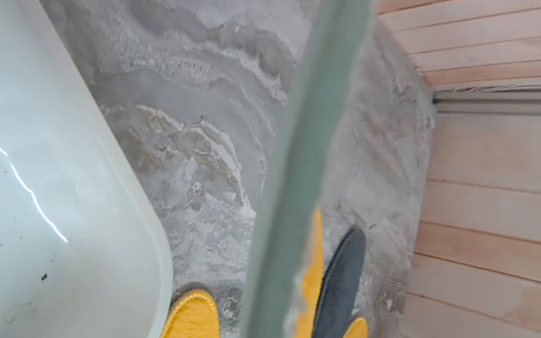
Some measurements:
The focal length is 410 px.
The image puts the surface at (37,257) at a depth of 21.9cm.
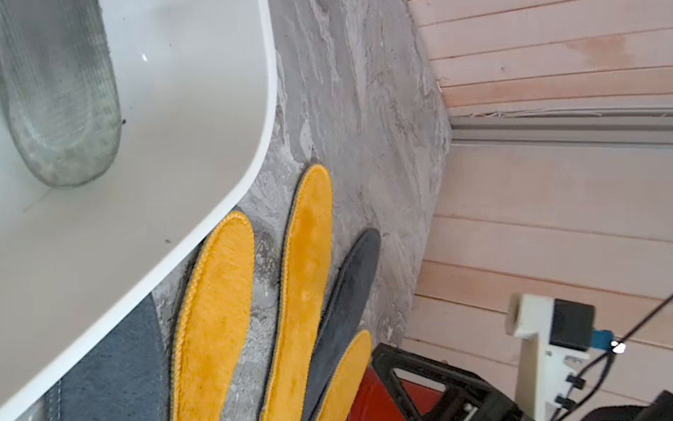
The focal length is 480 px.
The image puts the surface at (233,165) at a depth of 21.7cm.
